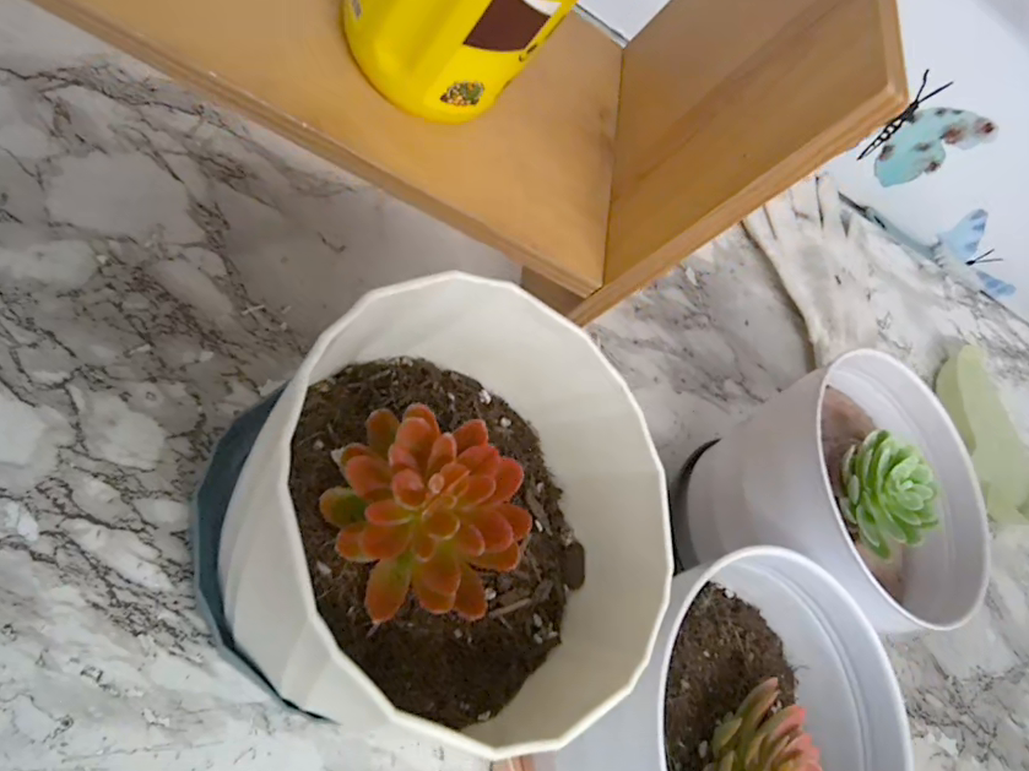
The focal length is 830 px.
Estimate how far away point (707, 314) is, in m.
0.538
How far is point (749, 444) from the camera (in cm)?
40.5
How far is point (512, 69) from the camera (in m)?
0.323
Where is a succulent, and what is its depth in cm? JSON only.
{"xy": [424, 512], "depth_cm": 25.0}
